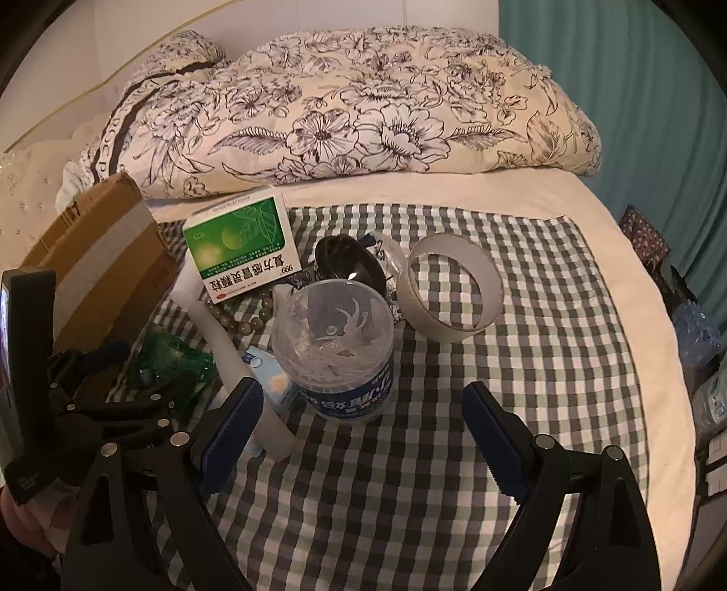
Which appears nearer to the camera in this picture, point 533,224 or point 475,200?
point 533,224

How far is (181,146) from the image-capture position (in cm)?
34.9

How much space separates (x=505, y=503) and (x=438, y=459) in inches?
2.28

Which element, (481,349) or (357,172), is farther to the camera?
(357,172)

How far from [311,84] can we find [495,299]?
0.428m

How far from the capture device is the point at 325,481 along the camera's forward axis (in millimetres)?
155

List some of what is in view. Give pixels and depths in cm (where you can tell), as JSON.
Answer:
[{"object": "tape roll", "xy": [455, 291], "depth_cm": 23.9}, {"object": "floral duvet", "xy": [364, 114], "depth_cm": 33.4}, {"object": "clear plastic jar", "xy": [341, 346]}, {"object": "teal curtain", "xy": [636, 91]}]

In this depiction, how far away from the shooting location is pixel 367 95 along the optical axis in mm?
339

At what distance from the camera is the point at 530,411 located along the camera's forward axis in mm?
164

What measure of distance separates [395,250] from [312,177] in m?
0.244

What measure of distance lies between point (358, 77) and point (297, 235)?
1.004 ft

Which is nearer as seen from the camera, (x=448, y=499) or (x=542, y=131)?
(x=448, y=499)

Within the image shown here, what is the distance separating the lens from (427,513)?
0.135m

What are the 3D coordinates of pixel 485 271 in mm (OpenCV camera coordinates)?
(101, -29, 217)

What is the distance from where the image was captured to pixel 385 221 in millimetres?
306

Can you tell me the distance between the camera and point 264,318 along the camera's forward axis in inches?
9.72

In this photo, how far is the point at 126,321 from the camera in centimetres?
22.1

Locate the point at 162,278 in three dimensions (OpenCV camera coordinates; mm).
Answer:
(-241, -33, 273)
